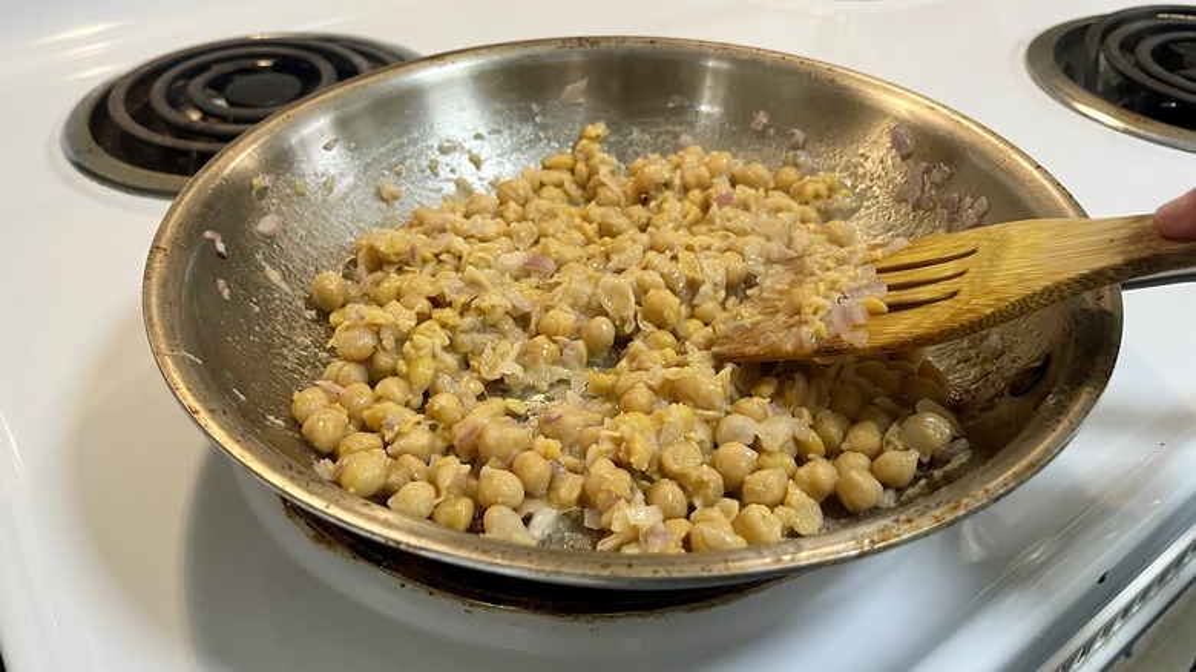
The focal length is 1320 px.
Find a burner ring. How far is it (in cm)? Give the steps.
Location: (204, 105)
Opposite edges: (66, 154), (407, 49)
Apparent size = sqrt((407 - 66)^2 + (154 - 49)^2) = 357 px
Actual size ≈ 13.5 cm
Distance = focal length * actual size / apparent size = 1320 * 13.5 / 357 = 49.9 cm
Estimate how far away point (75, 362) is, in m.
0.39
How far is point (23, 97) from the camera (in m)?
0.51
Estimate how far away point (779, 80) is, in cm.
47.2
